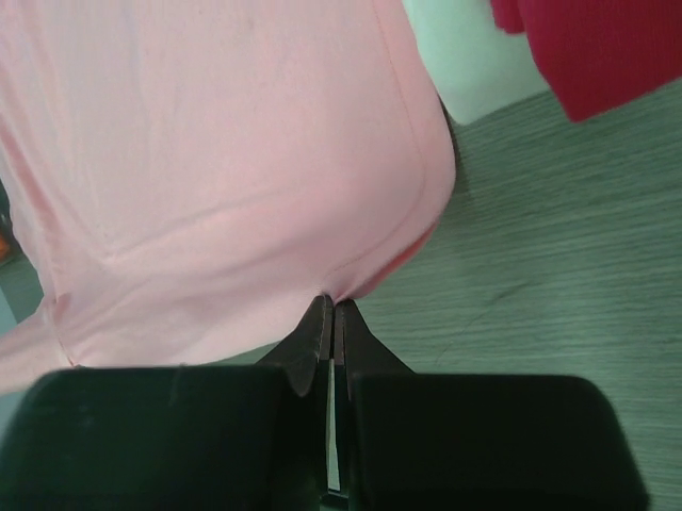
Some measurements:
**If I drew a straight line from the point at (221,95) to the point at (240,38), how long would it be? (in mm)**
38

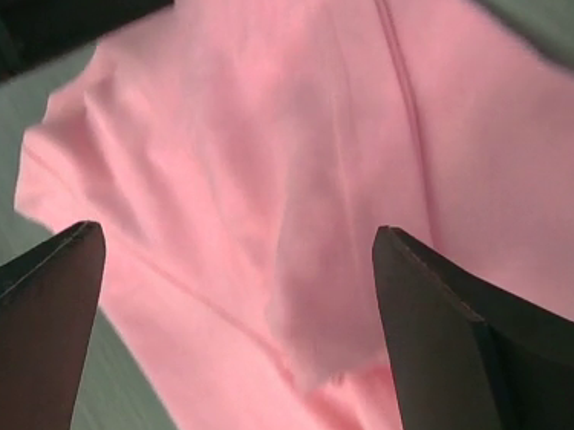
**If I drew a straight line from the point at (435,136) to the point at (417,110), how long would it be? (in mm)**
10

